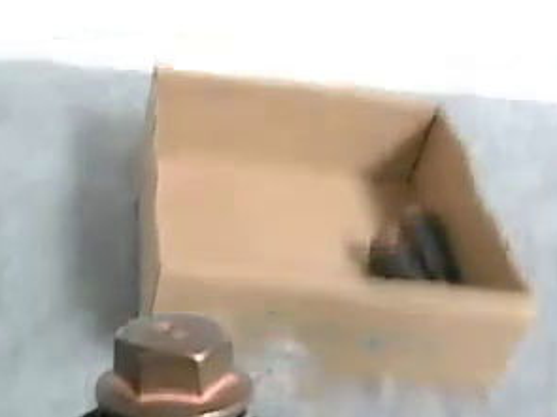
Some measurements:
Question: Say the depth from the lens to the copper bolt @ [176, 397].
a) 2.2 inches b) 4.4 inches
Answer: b

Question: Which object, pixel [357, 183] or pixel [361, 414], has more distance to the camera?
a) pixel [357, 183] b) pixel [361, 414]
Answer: a

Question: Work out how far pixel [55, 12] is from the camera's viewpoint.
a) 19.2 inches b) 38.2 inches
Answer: a

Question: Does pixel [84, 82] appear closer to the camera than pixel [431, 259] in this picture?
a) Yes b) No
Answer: b

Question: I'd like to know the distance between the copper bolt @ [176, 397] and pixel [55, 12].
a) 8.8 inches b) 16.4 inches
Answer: b

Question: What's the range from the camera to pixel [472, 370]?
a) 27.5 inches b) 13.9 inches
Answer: b

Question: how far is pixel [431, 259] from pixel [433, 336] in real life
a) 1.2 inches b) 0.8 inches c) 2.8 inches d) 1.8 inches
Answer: c

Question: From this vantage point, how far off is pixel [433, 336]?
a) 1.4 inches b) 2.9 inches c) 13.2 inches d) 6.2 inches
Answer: c

